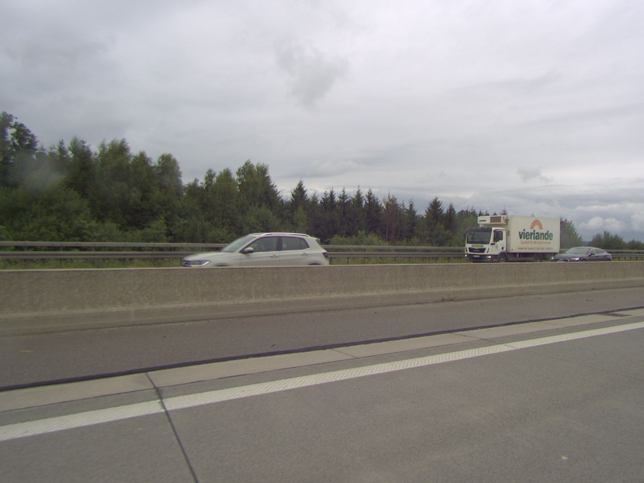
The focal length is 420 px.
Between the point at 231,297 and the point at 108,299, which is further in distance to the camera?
the point at 231,297

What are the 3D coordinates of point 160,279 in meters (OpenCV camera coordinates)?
(-2.74, 0.63, 7.19)

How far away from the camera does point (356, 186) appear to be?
2652 inches

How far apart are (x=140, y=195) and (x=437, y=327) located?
48815mm

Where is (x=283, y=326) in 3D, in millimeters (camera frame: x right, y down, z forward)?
(-650, 1390, 7119)

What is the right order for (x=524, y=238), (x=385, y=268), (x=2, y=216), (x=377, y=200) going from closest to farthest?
(x=385, y=268) < (x=524, y=238) < (x=2, y=216) < (x=377, y=200)

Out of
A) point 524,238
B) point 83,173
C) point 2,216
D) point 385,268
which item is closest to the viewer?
point 385,268

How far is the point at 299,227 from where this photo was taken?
54.0 meters

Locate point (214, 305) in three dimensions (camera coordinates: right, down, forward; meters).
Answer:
(-1.94, 1.12, 7.58)

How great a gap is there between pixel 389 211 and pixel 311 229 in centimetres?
1715

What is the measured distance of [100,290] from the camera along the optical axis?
6.74m

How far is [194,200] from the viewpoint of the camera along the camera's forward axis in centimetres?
4898

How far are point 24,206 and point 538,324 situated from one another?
1666 inches

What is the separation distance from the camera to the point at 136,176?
156 ft

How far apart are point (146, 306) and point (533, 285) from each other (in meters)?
10.5

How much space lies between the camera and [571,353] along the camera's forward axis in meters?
5.76

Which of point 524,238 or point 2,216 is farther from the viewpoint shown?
point 2,216

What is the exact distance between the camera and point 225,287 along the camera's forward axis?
7737 mm

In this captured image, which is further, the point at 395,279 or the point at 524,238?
the point at 524,238

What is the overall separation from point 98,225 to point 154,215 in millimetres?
7067

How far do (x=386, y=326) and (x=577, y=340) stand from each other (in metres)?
3.05

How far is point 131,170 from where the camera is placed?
4843cm

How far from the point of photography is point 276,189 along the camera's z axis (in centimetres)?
6204
